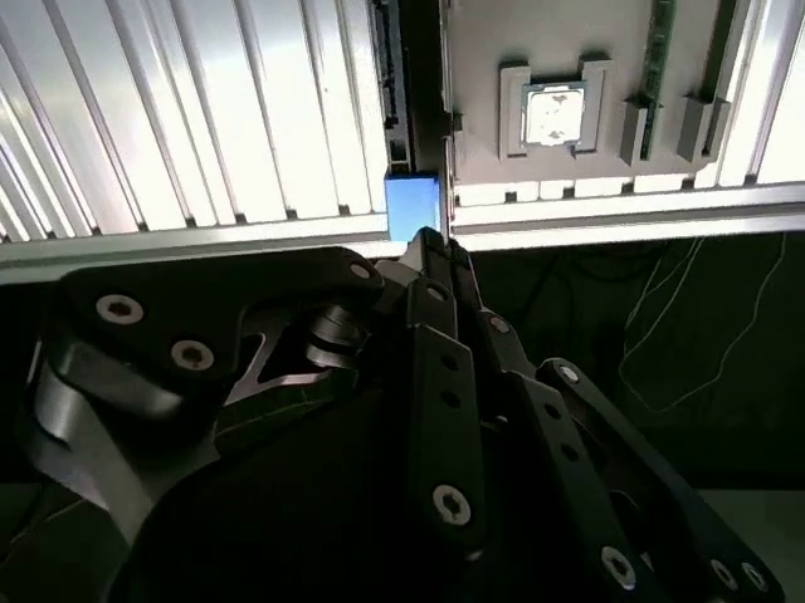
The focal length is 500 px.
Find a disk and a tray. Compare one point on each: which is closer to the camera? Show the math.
Disk: at (411, 202), depth ≈ 18.8 cm
Tray: at (505, 32), depth ≈ 28.8 cm
Compare the depths: 18.8 < 28.8
Closer to the camera: disk
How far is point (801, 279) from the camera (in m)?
1.29
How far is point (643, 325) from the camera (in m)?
1.39
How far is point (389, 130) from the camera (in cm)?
17.8
